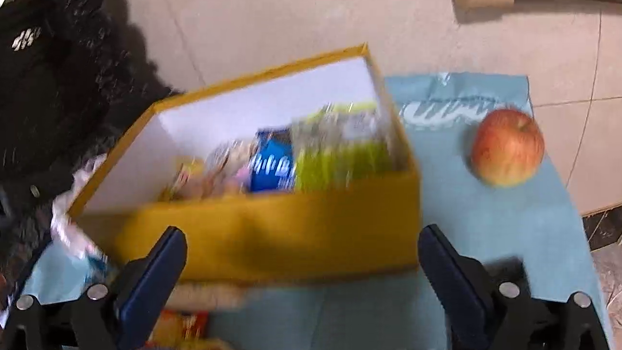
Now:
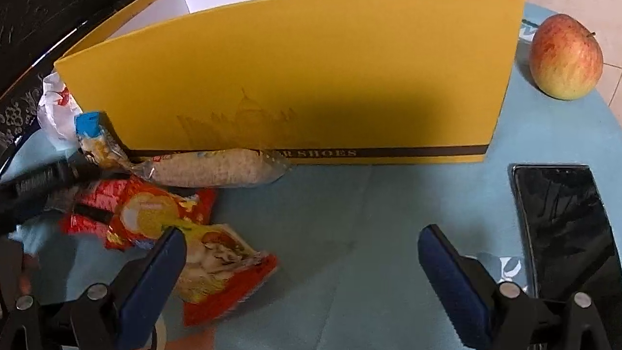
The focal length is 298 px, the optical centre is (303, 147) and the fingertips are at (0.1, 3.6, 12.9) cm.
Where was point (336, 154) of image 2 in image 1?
[296, 281]
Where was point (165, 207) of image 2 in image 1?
[172, 323]
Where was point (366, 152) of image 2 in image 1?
[321, 277]
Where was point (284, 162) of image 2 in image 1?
[258, 291]
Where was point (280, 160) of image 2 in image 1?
[254, 290]
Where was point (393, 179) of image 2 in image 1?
[343, 294]
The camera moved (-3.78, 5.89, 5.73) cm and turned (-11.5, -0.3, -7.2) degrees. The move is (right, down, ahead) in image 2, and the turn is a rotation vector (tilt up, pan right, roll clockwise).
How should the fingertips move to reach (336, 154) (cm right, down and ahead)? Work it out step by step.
Same point in image 1: (296, 281)
Lens distortion: too large to triangulate
Depth by eye ≈ 19.6 cm
Right of the camera = (x − centre x) × depth / focal length = (336 − 303) × 19.6 / 298 = 2.2 cm
Down from the camera = (y − centre y) × depth / focal length = (154 − 147) × 19.6 / 298 = 0.5 cm
Offset = (right, down, depth) − fingertips = (2.2, 0.5, 19.6) − (0.1, 3.6, 12.9) = (2.1, -3.1, 6.7) cm
Between the fingers? no
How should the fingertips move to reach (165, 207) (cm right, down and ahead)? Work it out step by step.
Same point in image 1: (172, 323)
Lens distortion: too large to triangulate
Depth by eye ≈ 17.9 cm
Right of the camera ≈ -9.2 cm
Down from the camera ≈ 4.0 cm
Offset = (right, down, depth) − fingertips = (-9.2, 4.0, 17.9) − (0.1, 3.6, 12.9) = (-9.3, 0.4, 5.0) cm
Between the fingers? no
